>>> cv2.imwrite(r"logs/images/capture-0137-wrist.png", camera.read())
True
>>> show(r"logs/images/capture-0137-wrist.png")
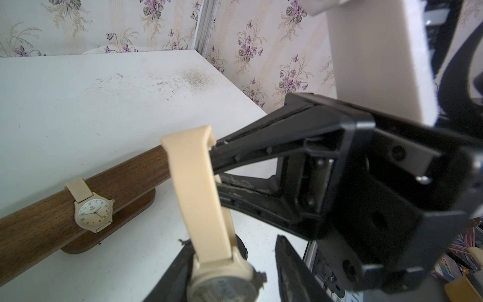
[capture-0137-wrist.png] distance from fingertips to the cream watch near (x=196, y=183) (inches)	2.2
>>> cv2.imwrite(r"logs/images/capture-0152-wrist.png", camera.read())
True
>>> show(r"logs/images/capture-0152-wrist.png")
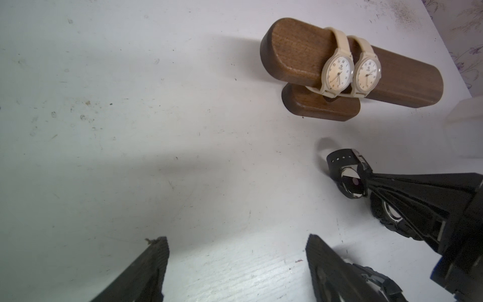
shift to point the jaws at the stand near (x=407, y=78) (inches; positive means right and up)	7.9, 2.7
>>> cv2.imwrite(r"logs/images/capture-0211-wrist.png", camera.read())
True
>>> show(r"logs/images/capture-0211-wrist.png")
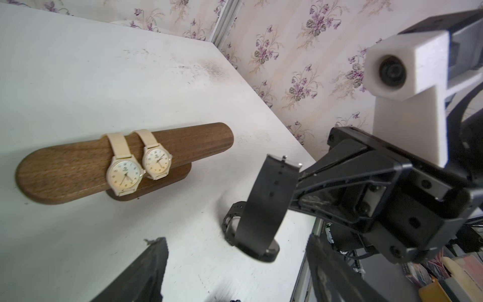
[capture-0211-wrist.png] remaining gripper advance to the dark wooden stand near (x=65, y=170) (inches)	2.6
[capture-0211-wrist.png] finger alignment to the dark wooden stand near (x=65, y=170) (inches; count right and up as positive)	-6.2, 0.1
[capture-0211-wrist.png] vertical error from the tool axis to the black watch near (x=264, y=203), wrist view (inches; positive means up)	0.6
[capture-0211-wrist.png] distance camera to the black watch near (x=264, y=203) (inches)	3.9
